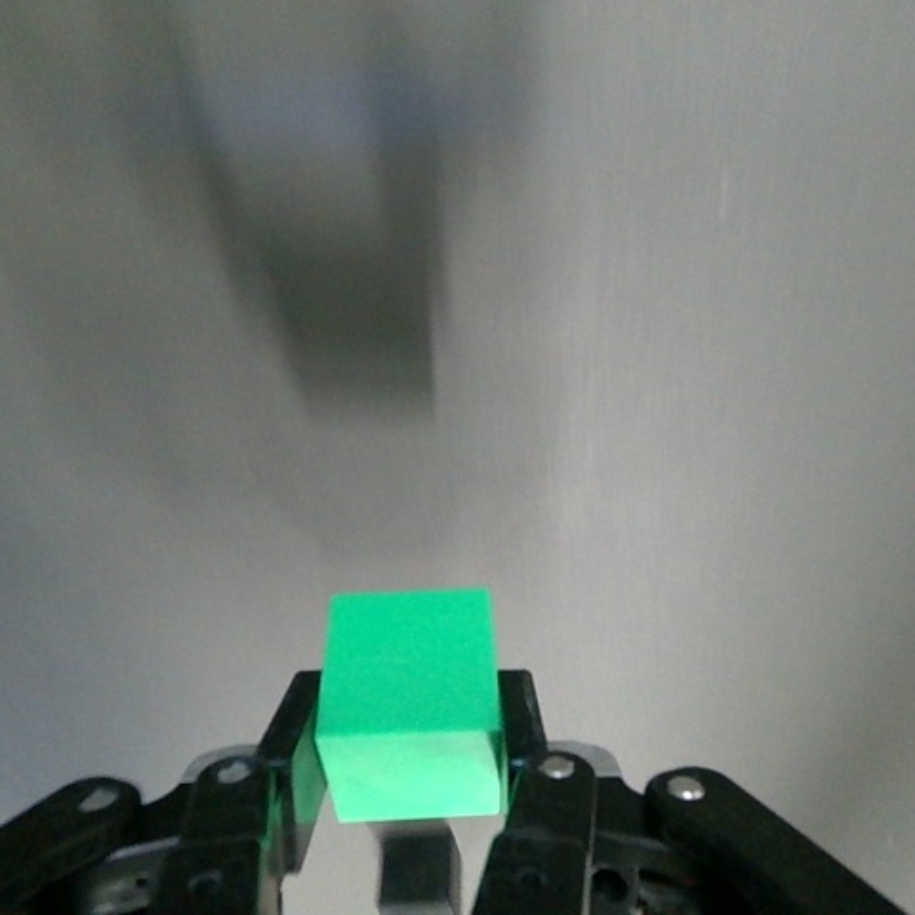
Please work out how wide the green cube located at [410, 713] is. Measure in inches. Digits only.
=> 1.3
